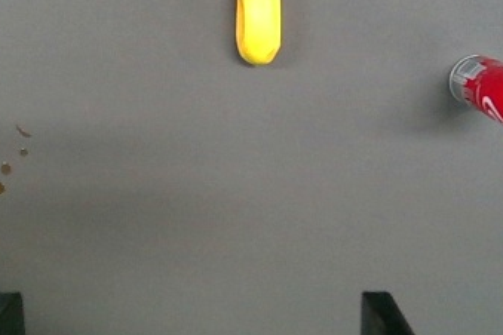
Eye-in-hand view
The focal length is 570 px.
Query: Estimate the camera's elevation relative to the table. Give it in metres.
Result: 0.569 m
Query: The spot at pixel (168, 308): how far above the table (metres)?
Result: 0.000 m
